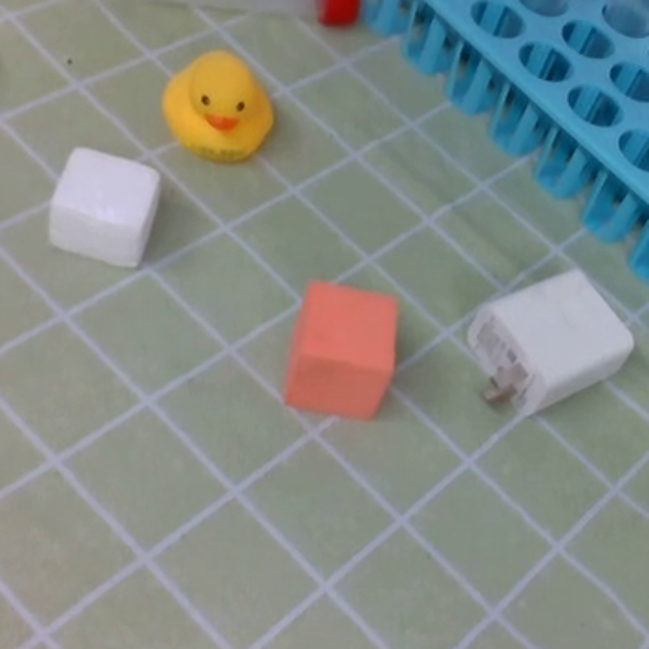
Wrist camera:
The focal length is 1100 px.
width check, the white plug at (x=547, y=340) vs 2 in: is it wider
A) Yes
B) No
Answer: A
